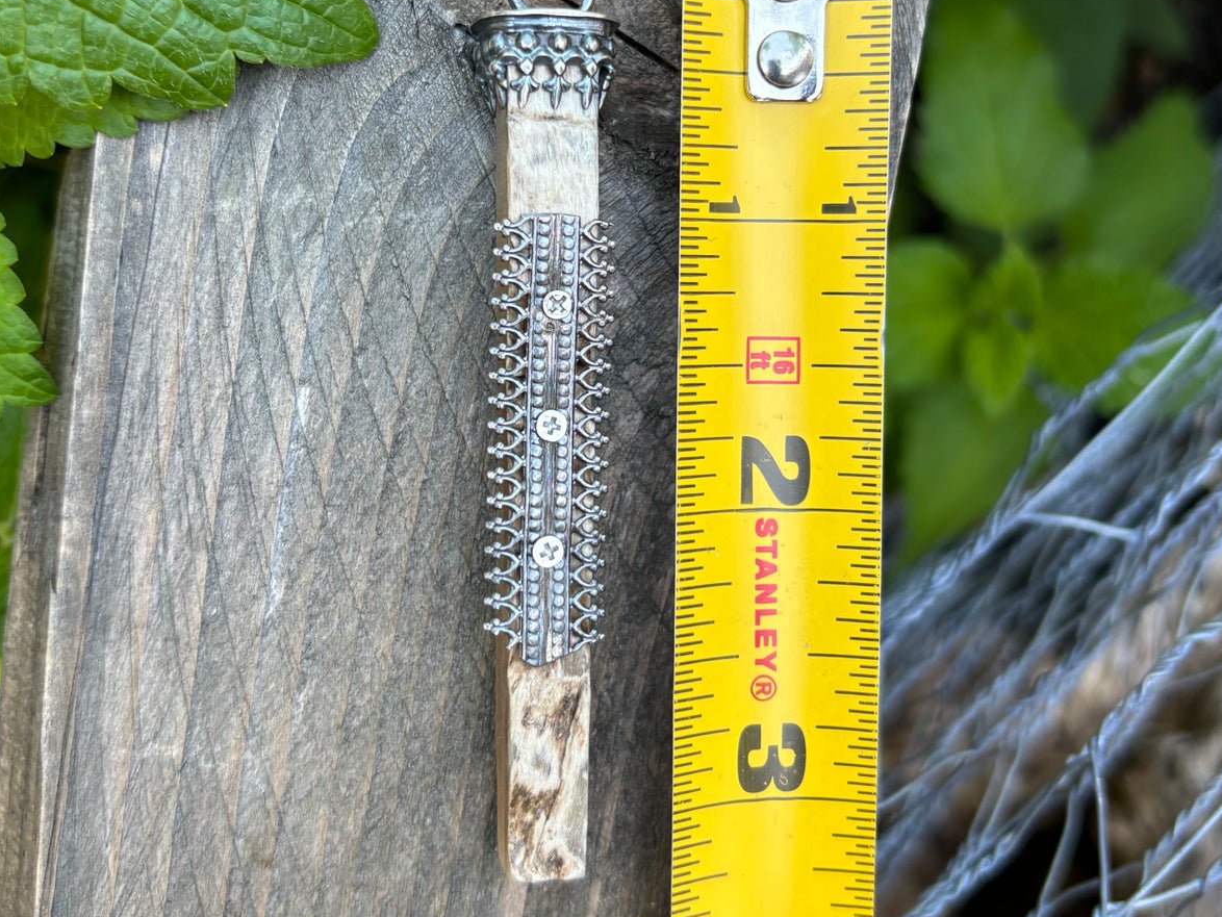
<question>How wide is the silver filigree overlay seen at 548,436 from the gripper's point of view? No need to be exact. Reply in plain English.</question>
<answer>The real width of the silver filigree overlay seen at 548,436 is roughly 1 centimeter.</answer>
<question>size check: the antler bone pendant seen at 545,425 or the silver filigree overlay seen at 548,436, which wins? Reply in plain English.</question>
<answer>Looking at the antler bone pendant seen at 545,425 and the silver filigree overlay seen at 548,436, the one that is larger in reality is the antler bone pendant.</answer>
